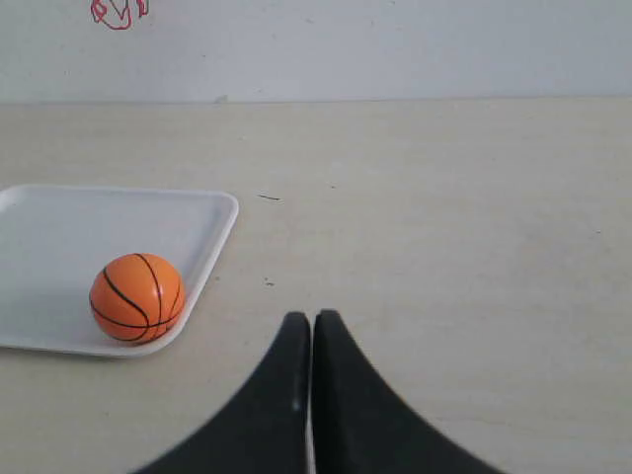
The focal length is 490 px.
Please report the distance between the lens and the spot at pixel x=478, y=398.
29.3 centimeters
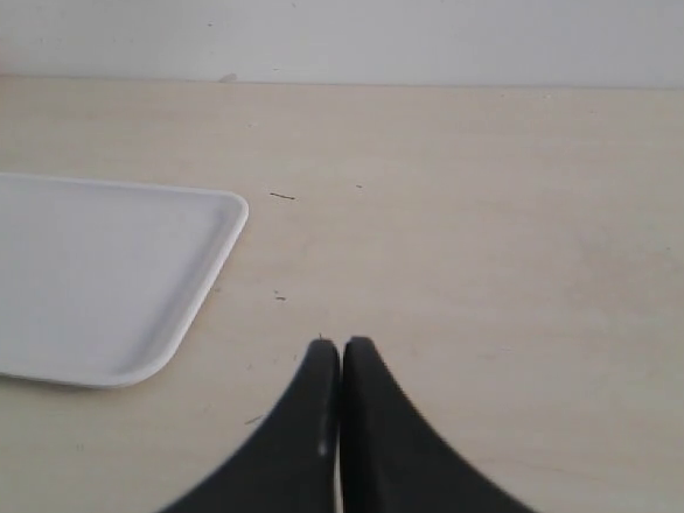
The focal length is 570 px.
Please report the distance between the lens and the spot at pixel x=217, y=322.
37.1 centimeters
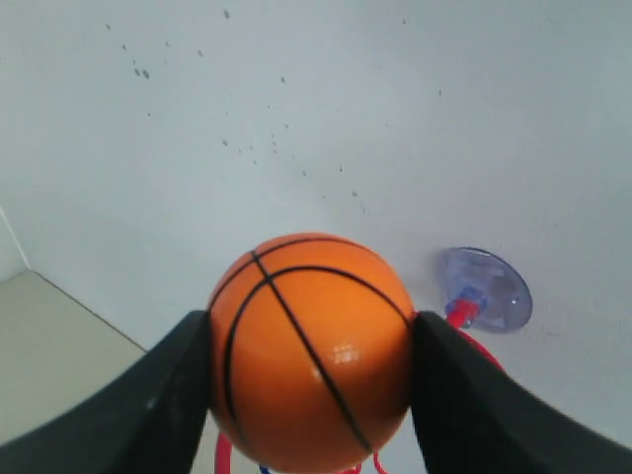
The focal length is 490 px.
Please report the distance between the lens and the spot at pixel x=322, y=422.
9.9 centimeters
